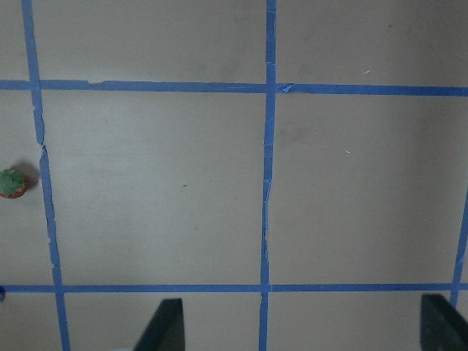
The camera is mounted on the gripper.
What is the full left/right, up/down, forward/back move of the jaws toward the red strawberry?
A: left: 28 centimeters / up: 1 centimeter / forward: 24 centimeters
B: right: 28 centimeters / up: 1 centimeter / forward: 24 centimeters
A: left: 28 centimeters / up: 1 centimeter / forward: 24 centimeters
